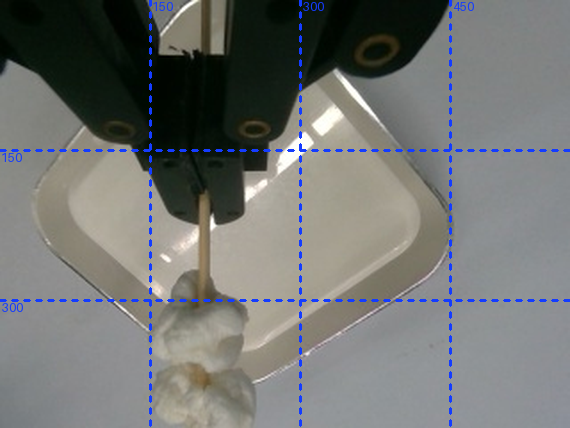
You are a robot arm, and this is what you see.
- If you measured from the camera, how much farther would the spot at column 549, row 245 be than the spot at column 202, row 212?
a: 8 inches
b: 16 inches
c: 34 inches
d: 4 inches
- d
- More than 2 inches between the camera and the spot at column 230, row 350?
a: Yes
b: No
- a
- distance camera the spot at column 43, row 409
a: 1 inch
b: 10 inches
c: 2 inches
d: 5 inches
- b
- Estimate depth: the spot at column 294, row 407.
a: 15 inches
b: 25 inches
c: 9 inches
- c
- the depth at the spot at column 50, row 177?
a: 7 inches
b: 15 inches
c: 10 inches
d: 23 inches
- a
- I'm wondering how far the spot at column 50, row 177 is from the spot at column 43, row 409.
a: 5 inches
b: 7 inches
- b
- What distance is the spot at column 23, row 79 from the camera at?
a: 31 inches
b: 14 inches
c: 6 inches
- c
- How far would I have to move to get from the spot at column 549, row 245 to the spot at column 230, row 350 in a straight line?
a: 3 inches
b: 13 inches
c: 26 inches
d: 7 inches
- d
